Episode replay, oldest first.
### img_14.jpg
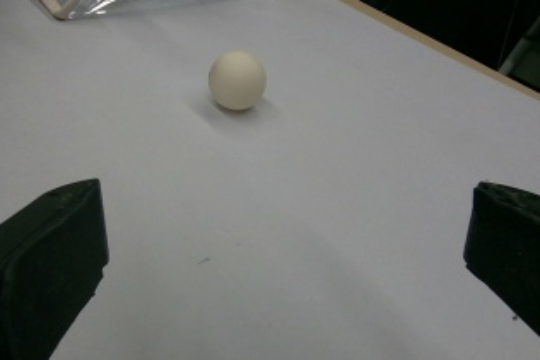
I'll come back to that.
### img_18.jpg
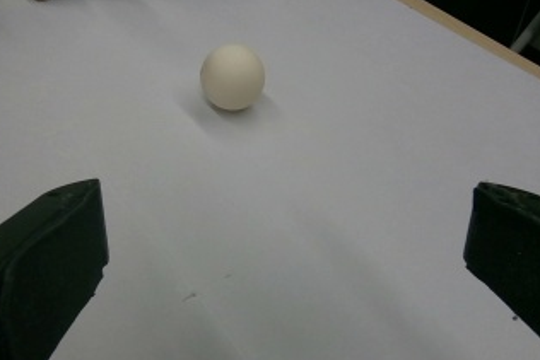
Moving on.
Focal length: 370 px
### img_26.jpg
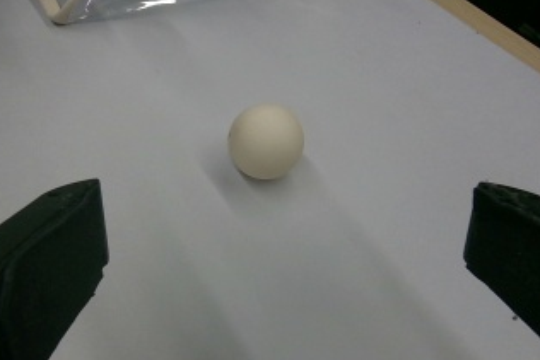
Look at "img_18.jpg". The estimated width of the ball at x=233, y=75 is four centimetres.
